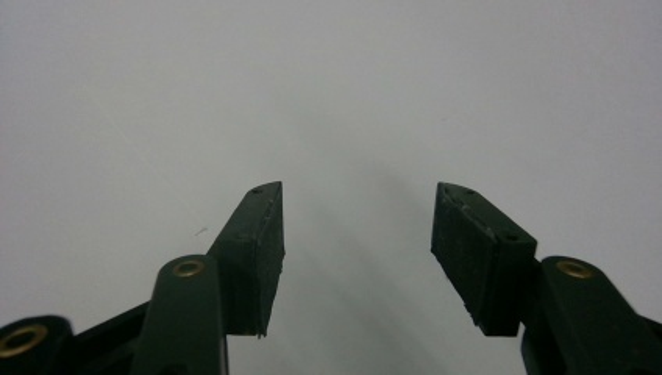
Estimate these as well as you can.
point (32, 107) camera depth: 187 millimetres.
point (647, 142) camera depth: 194 millimetres.
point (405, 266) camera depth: 161 millimetres.
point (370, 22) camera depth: 223 millimetres.
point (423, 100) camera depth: 199 millimetres.
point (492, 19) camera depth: 229 millimetres.
